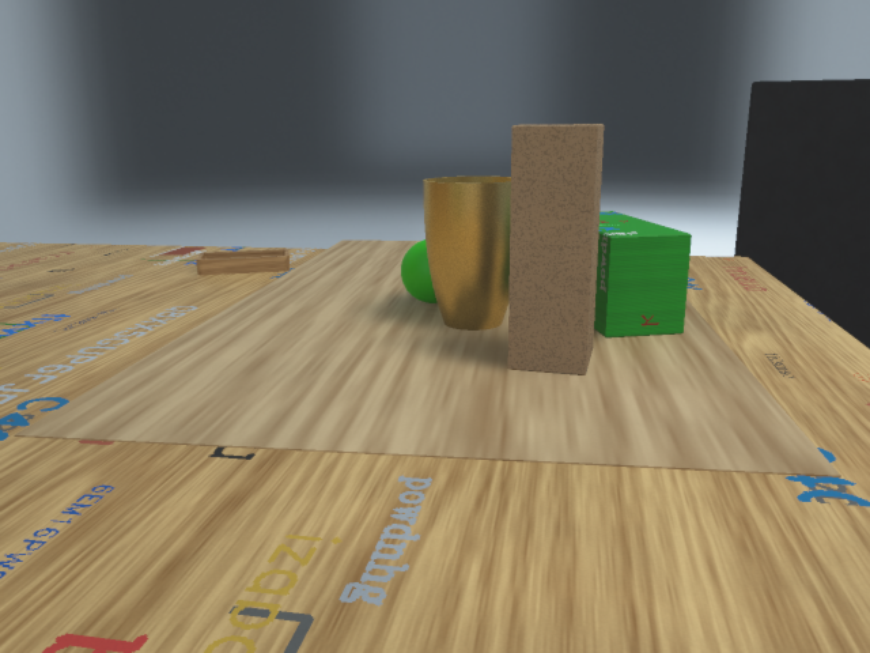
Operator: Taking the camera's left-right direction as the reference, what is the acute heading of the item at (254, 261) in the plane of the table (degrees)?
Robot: approx. 11 deg
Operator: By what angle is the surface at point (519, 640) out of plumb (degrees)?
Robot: approx. 90 deg
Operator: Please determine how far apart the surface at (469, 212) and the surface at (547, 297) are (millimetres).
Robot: approx. 74 mm
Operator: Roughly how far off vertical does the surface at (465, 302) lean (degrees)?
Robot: approx. 14 deg
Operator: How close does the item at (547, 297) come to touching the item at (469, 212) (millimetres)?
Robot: approx. 23 mm
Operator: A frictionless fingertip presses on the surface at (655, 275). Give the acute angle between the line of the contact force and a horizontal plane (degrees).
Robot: approx. 0 deg
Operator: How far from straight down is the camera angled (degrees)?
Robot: approx. 74 deg
